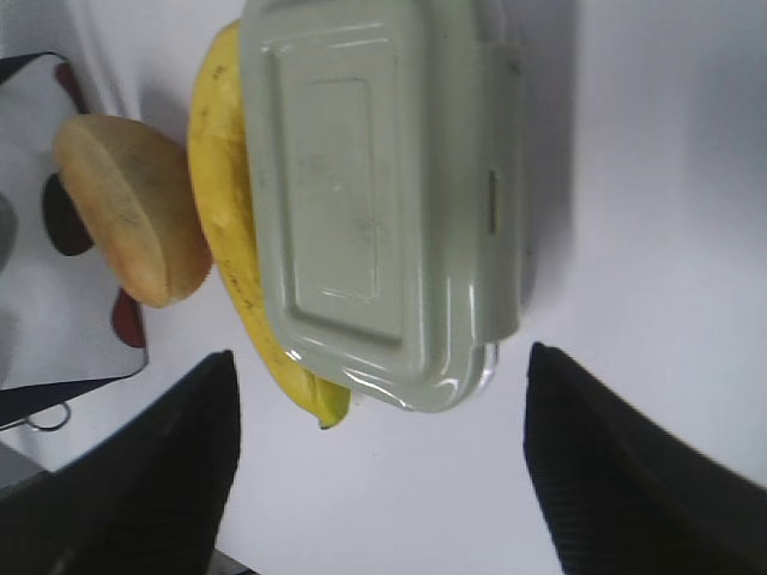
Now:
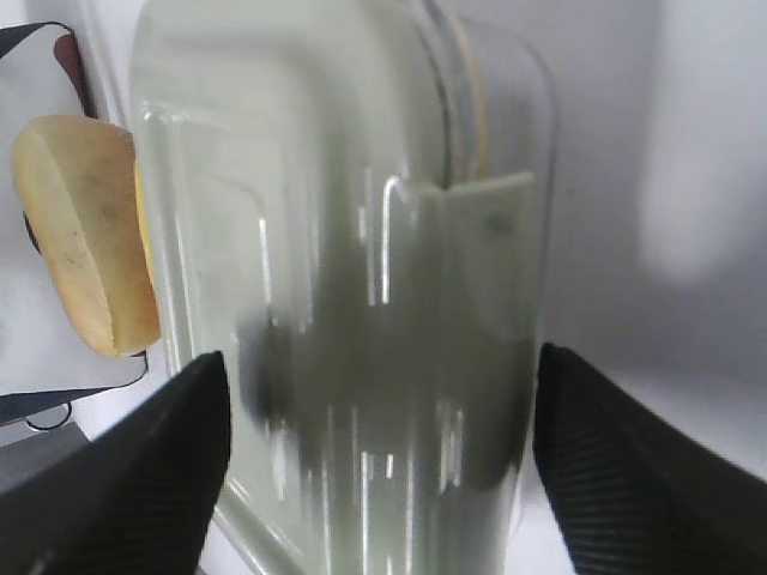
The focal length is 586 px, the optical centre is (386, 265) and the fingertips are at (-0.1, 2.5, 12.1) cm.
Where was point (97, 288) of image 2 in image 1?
[152, 240]
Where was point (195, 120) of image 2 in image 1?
[312, 41]
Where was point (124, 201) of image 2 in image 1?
[164, 175]
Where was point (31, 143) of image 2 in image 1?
[76, 134]
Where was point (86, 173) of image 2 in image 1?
[131, 153]
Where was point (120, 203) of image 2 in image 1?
[162, 176]
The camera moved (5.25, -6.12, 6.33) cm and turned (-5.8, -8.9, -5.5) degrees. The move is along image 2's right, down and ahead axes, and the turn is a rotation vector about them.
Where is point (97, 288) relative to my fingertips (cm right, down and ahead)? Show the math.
In image 1: (152, 240)
Lens distortion: small
Without the rotation = (152, 240) rotated by (5.8, 8.9, 5.5) degrees = (256, 165)
Disparity in x = 256 − 97 = 159 px
Pixels from centre = 256 − 386 = -130 px
Depth = (focal length × move right − pixels from centre × move ahead) / disparity = (586 × 5.25 − (-130) × 6.33) / 159 = (3076.5 − (-822.9)) / 159 = 3899.4 / 159 = 24.5 cm
Right of the camera ≈ -11.9 cm
Down from the camera ≈ 0.9 cm
Offset = (right, down, depth) − fingertips = (-11.9, 0.9, 24.5) − (-0.1, 2.5, 12.1) = (-11.8, -1.6, 12.4) cm
Would closing now pinch that exact spot? no
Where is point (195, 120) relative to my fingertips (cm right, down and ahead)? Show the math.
In image 1: (312, 41)
Lens distortion: small
Without the rotation = (312, 41) rotated by (5.8, 8.9, 5.5) degrees = (428, -31)
Disparity in x = 428 − 195 = 233 px
Pixels from centre = 428 − 386 = 42 px
Depth = (focal length × move right − pixels from centre × move ahead) / disparity = (586 × 5.25 − 42 × 6.33) / 233 = (3076.5 − 265.86) / 233 = 2810.64 / 233 = 12.1 cm
Right of the camera = (x − centre x) × depth / focal length = (195 − 386) × 12.1 / 586 = -3.9 cm
Down from the camera = (y − centre y) × depth / focal length = (120 − 265) × 12.1 / 586 = -3.0 cm
Offset = (right, down, depth) − fingertips = (-3.9, -3.0, 12.1) − (-0.1, 2.5, 12.1) = (-3.8, -5.5, 0.0) cm
Would closing now pinch that exact spot? no
